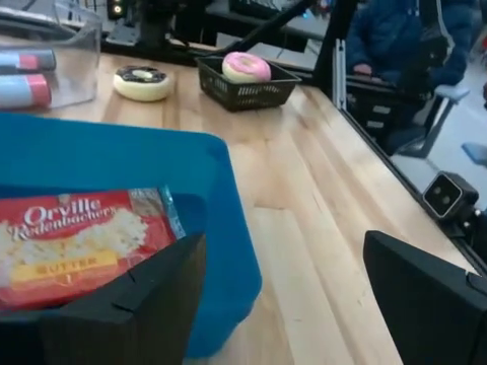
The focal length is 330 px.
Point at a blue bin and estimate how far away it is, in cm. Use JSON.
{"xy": [3, 155], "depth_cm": 27.5}
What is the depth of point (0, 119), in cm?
26.1
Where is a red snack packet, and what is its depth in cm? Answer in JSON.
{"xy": [29, 251], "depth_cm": 22.3}
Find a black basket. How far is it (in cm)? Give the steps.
Position in the image: (239, 96)
Edges: (200, 81), (290, 92)
Size in pixels = sqrt((290 - 200)^2 + (92 - 81)^2) = 91 px
Physical size ≈ 15.5 cm
Distance from the camera = focal length * physical size / size in pixels = 330 * 15.5 / 91 = 56.2 cm
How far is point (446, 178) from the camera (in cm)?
39.1
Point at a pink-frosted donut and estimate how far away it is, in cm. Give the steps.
Position in the image: (247, 69)
Edges: (222, 67), (269, 67)
Size in pixels = 269 - 222 = 47 px
Physical size ≈ 8.0 cm
Distance from the camera = focal length * physical size / size in pixels = 330 * 8.0 / 47 = 56.2 cm
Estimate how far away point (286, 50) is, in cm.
91.3
